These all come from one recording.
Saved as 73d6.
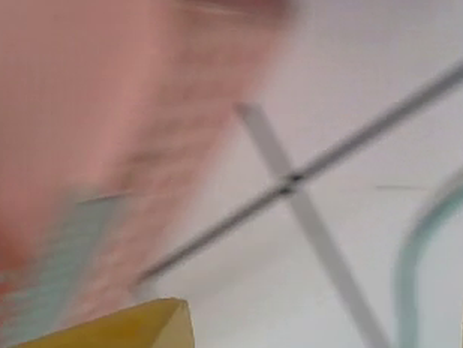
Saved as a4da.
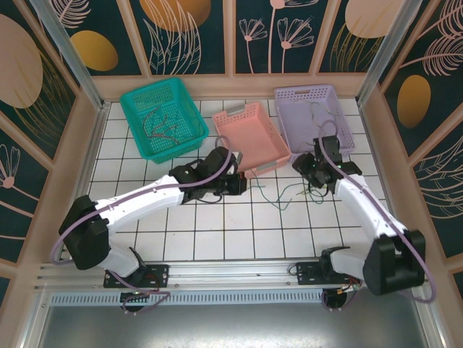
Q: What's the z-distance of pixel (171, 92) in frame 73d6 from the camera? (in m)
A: 0.169
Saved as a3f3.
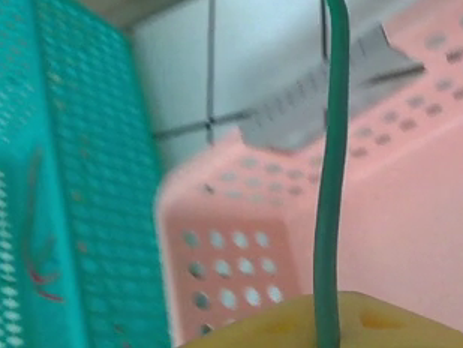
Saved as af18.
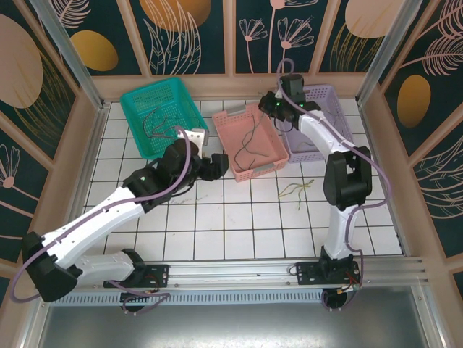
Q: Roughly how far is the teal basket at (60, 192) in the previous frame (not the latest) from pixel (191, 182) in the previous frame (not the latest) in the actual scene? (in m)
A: 0.077
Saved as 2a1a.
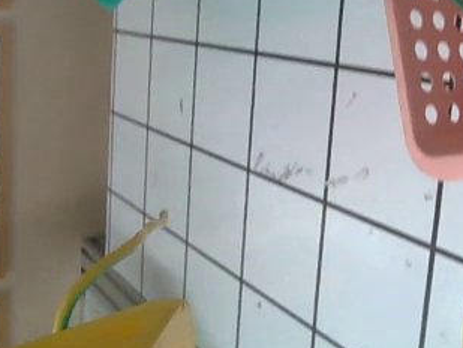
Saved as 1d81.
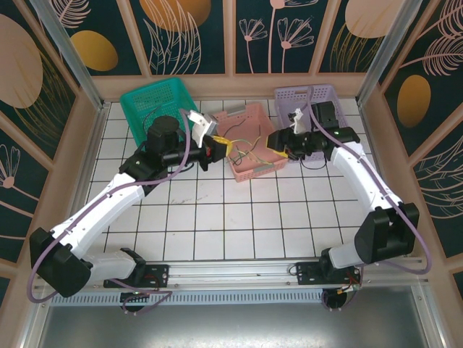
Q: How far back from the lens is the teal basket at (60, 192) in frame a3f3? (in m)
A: 0.317
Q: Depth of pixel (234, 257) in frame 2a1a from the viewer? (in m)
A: 0.547
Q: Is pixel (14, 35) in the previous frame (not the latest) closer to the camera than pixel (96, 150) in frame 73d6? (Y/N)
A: N
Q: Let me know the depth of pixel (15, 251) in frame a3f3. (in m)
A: 0.552
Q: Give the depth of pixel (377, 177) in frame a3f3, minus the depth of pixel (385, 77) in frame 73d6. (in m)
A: 0.091
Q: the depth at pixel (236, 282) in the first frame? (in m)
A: 0.260
